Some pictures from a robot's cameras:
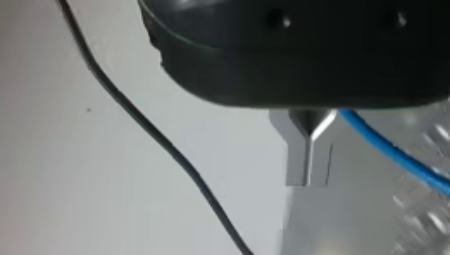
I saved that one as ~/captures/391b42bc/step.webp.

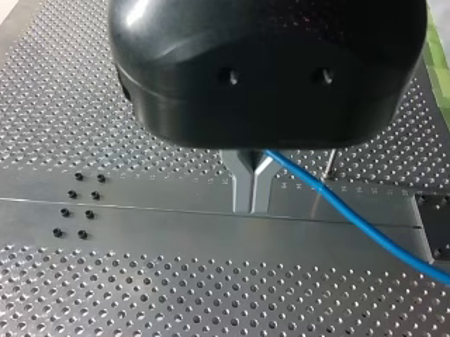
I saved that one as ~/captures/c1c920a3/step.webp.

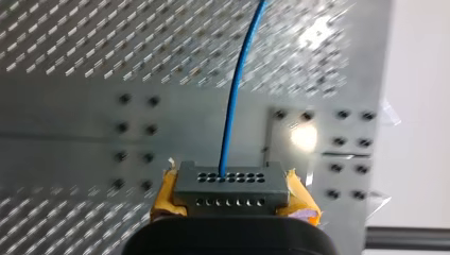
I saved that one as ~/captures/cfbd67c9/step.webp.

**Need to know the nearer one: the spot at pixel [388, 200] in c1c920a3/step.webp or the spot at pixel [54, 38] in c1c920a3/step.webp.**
the spot at pixel [388, 200] in c1c920a3/step.webp

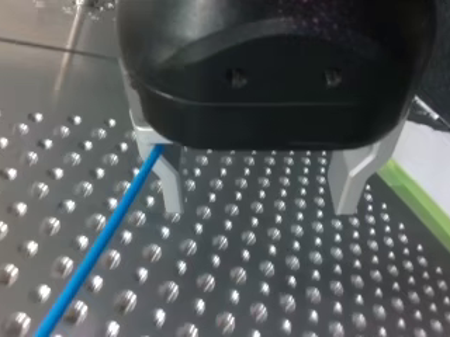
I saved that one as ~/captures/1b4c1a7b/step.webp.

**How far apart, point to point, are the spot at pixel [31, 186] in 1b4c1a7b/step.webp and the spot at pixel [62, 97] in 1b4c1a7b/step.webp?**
72 mm

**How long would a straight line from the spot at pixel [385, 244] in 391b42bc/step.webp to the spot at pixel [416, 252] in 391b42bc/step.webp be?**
13 mm

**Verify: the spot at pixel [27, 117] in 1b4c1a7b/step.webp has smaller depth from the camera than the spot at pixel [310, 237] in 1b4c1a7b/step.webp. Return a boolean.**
true

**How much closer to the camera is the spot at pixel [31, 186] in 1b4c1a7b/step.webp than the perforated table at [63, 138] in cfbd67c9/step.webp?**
154 mm

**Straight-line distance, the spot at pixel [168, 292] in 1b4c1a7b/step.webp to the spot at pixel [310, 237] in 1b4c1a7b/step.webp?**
107 mm

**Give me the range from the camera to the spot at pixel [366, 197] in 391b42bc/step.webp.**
218 mm

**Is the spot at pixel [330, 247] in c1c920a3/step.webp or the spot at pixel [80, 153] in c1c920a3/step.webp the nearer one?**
the spot at pixel [330, 247] in c1c920a3/step.webp

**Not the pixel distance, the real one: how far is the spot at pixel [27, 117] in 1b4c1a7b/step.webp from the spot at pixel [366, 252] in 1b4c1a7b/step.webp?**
214 mm

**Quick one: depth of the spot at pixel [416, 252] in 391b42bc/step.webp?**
197 mm

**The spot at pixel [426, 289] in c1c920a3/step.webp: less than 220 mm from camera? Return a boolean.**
false

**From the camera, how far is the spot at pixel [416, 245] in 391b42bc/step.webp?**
199 mm

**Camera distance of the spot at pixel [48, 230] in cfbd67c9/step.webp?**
348 mm

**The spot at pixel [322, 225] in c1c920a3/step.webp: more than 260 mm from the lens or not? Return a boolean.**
true

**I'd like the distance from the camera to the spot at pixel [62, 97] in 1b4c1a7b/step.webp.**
243 mm

